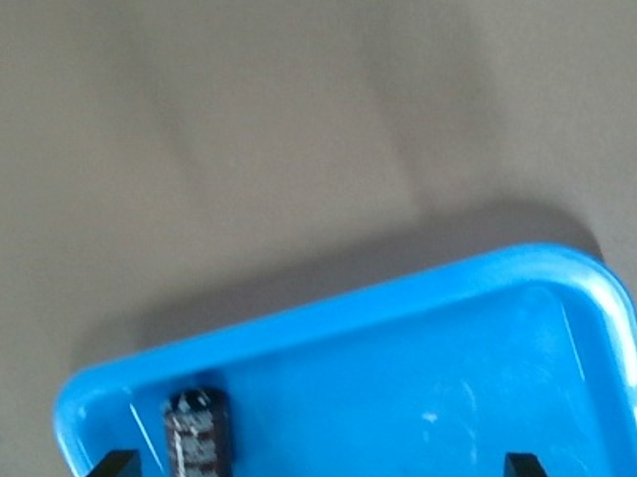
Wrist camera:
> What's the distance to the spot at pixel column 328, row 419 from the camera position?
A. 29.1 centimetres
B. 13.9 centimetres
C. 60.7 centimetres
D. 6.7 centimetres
A
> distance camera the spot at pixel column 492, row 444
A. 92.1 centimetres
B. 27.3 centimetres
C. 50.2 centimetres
B
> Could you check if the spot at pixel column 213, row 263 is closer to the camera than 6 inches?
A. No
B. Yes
A
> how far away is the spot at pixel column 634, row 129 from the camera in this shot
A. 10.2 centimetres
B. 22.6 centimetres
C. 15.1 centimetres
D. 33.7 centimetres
B
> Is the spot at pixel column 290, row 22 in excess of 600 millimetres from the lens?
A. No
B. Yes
A
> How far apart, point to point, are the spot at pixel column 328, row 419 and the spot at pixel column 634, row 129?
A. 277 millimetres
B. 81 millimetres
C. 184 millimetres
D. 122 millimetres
C
